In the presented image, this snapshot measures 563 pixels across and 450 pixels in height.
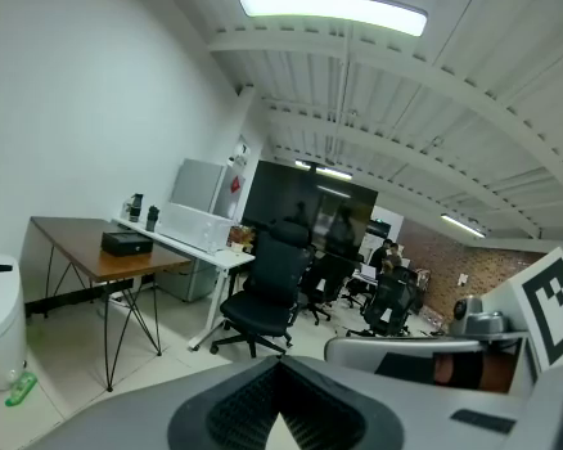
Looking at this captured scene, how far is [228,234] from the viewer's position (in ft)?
5.07

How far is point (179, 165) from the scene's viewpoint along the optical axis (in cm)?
200.2

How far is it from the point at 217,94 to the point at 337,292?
9.838 ft

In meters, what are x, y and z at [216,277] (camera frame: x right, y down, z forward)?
(-0.824, 0.646, 2.321)

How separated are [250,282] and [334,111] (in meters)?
2.58

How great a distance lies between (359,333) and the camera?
2229 millimetres

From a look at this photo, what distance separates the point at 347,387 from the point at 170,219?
1525 mm

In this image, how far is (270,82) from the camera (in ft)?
8.07

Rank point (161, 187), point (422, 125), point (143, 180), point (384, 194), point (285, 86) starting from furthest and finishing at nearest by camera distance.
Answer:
point (384, 194), point (285, 86), point (422, 125), point (161, 187), point (143, 180)

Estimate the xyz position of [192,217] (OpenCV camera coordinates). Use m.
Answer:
(-0.622, -0.062, 1.300)

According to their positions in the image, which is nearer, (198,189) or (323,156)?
(198,189)

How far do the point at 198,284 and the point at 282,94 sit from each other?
2798 mm

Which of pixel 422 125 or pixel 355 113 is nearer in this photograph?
pixel 422 125

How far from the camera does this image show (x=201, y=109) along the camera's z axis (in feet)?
6.69

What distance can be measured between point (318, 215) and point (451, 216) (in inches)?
134.29

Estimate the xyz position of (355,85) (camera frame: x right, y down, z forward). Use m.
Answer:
(0.840, -1.632, 2.011)

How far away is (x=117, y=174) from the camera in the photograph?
132.4 centimetres

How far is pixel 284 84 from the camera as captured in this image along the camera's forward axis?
7.910 feet

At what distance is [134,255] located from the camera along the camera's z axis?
0.84 meters

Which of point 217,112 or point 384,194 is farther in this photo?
point 384,194

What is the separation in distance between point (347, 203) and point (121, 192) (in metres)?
2.01

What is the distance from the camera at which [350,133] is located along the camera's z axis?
9.425 feet

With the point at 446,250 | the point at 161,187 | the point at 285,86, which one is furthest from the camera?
the point at 446,250
